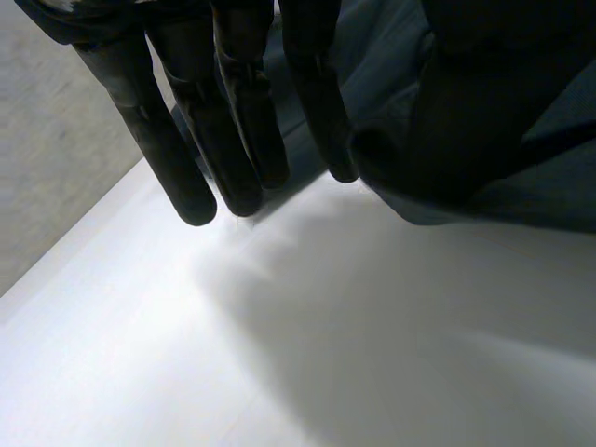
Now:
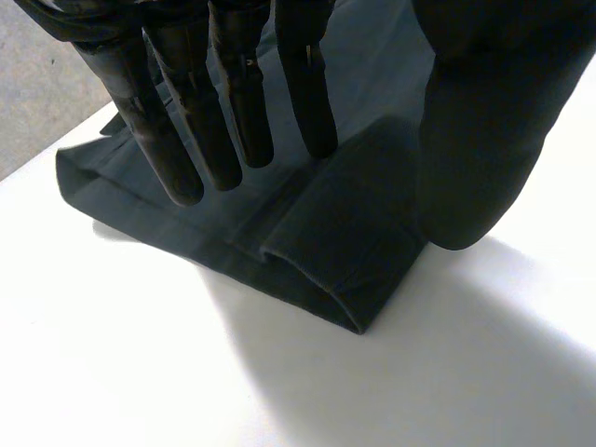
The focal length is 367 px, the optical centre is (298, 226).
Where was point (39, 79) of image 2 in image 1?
[50, 157]
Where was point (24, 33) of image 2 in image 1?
[30, 109]
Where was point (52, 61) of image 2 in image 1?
[63, 135]
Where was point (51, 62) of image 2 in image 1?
[62, 136]
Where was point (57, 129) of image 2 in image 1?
[74, 210]
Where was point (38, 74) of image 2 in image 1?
[48, 151]
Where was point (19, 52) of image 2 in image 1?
[25, 131]
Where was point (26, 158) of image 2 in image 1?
[43, 250]
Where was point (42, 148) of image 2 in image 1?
[60, 235]
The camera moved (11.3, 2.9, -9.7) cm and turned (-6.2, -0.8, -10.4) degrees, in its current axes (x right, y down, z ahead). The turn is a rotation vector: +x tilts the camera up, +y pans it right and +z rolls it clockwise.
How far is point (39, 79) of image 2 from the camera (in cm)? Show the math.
Match in image 1: (50, 157)
Lens distortion: small
Without the rotation = (50, 157) rotated by (6.2, 0.8, 10.4) degrees = (70, 71)
Shift in x = 70 − 39 = 31 px
Pixels from centre = 70 − 298 = -228 px
Depth = (focal length × move right − pixels from centre × move ahead) ÷ shift = (367 × 11.3 − (-228) × (-9.7)) ÷ 31 = (4147.1 − 2211.6) ÷ 31 = 1935.5 ÷ 31 = 62.4 cm
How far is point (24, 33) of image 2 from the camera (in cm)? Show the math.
Match in image 1: (30, 109)
Lens distortion: small
Without the rotation = (30, 109) rotated by (6.2, 0.8, 10.4) degrees = (55, 16)
Shift in x = 55 − 24 = 31 px
Pixels from centre = 55 − 298 = -243 px
Depth = (focal length × move right − pixels from centre × move ahead) ÷ shift = (367 × 11.3 − (-243) × (-9.7)) ÷ 31 = (4147.1 − 2357.1) ÷ 31 = 1790 ÷ 31 = 57.7 cm
